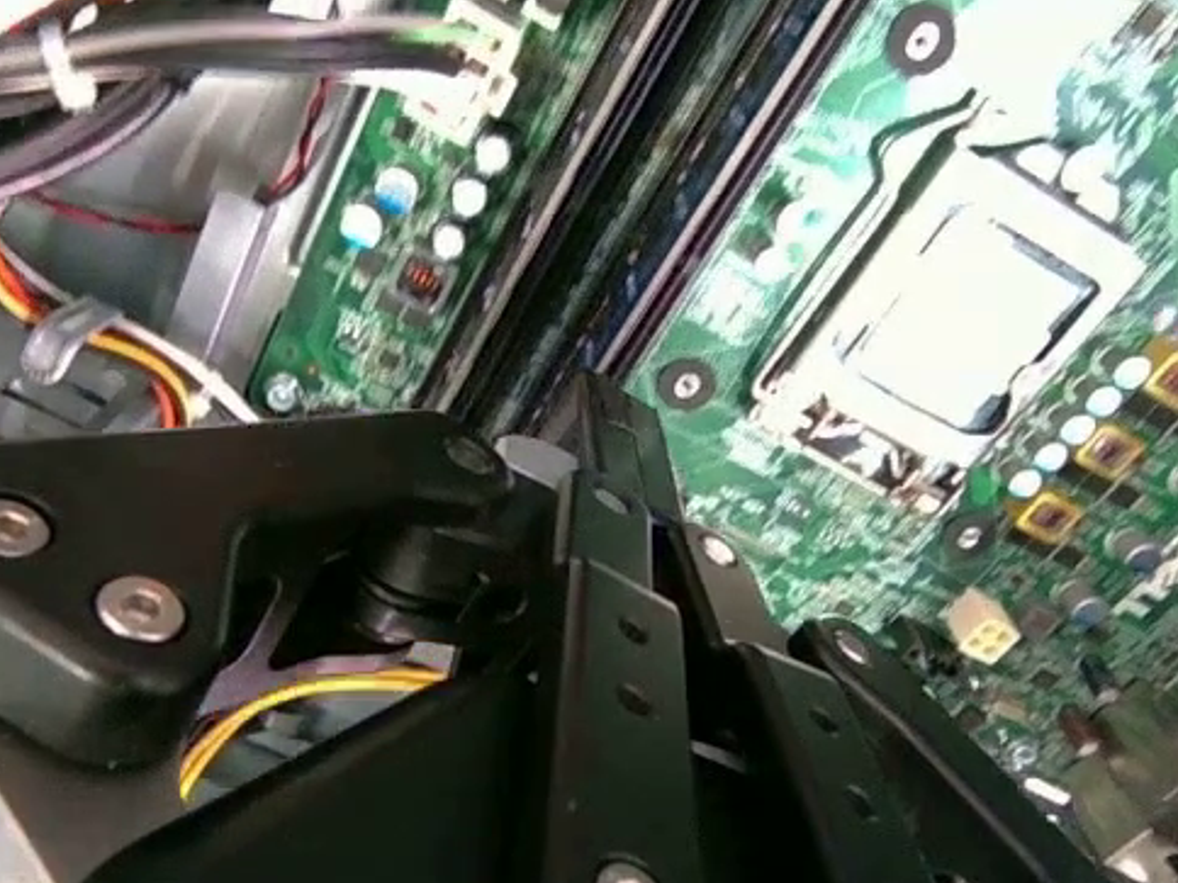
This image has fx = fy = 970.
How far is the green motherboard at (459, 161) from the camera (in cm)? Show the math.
Real size ≈ 3.4 cm
Opposite edges: (363, 119), (530, 193)
Size in the image = √((530 - 363)² + (193 - 119)²) = 183 px
Distance = focal length × real size / size in the image = 970 × 3.4 / 183 = 18.0 cm
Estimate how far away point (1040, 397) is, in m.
0.20
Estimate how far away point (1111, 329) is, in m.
0.19
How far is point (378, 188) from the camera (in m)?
0.18
